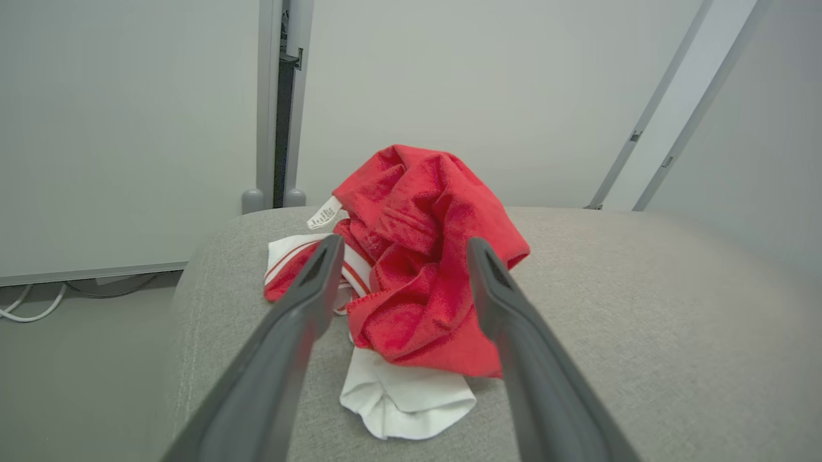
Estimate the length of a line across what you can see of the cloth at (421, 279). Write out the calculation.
Real span ≈ 11.6 cm
Edge pixels: (409, 365), (441, 152)
Span in pixels = √((441 - 409)² + (365 - 152)²) = 215 px
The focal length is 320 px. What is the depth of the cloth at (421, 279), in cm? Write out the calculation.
Depth = focal length × real span / span in pixels = 320 × 11.6 / 215 = 17.3 cm
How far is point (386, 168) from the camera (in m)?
0.23
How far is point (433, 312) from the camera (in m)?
0.15
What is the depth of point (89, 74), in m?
0.41
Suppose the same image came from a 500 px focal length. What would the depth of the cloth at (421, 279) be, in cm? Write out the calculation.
Depth = focal length × real span / span in pixels = 500 × 11.6 / 215 = 27.0 cm
